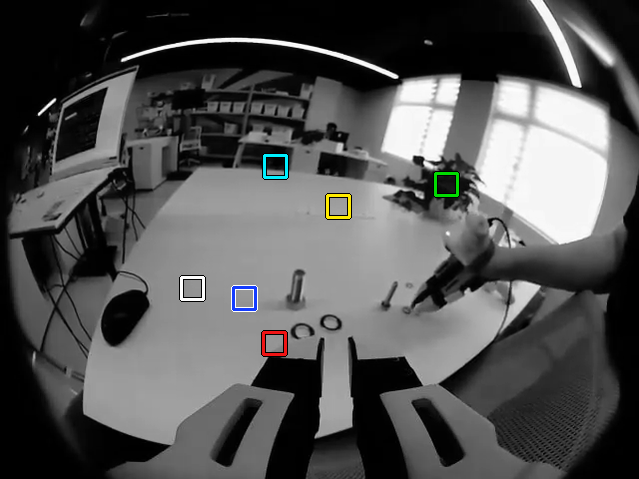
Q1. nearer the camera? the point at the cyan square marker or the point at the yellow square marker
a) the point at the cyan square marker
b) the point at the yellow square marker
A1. b

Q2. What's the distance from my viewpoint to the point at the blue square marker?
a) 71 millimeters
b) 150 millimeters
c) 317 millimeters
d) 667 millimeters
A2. c

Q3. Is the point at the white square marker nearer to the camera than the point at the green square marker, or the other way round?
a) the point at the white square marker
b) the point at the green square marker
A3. a

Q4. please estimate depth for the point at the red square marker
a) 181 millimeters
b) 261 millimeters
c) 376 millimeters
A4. b

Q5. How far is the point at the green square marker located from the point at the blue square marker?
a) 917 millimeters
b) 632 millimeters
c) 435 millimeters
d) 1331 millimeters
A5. a

